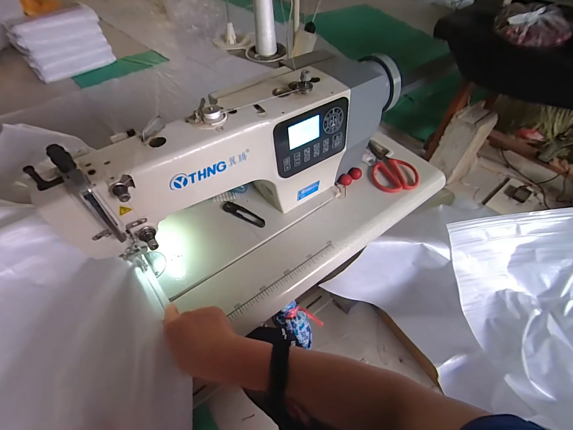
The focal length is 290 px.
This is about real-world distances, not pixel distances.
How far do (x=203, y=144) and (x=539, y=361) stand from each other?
748 millimetres

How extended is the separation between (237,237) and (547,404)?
25.76 inches

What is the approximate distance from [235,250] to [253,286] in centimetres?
8.9

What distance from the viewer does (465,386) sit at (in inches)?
24.79

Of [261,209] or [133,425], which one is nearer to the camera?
[133,425]

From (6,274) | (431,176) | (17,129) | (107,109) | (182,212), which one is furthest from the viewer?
(107,109)

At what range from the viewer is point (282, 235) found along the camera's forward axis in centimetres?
55.8

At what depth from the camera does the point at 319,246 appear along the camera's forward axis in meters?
0.547

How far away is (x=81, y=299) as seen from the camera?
0.459 m

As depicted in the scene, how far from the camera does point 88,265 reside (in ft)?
1.612

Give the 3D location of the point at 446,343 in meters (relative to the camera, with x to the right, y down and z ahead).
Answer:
(0.382, 0.308, 0.687)

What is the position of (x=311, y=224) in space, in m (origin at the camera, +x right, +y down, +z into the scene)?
(0.051, 0.019, 0.576)

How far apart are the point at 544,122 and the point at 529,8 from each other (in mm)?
780

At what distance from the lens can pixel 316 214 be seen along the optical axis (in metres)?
0.592

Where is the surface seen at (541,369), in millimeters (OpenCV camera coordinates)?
(500, 303, 563)

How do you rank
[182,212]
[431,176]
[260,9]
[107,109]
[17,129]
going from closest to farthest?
1. [182,212]
2. [431,176]
3. [260,9]
4. [17,129]
5. [107,109]

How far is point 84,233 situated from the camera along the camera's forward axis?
0.354 m

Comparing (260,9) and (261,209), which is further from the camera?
(260,9)

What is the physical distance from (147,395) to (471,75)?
1.653 metres

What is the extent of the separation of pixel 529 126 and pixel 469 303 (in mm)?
1602

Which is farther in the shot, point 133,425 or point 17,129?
point 17,129

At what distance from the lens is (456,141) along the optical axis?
1.474 meters

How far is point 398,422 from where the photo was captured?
1.025ft
